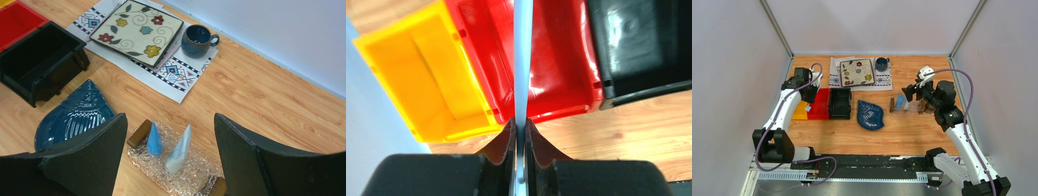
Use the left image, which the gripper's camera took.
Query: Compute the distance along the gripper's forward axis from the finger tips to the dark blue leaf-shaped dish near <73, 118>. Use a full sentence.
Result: Depth-wise, along the approach, the dark blue leaf-shaped dish near <73, 118> lies in front of the fingers by 12.5 centimetres.
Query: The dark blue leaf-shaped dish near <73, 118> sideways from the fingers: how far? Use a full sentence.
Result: The left/right gap between the gripper fingers and the dark blue leaf-shaped dish near <73, 118> measures 20.8 centimetres left.
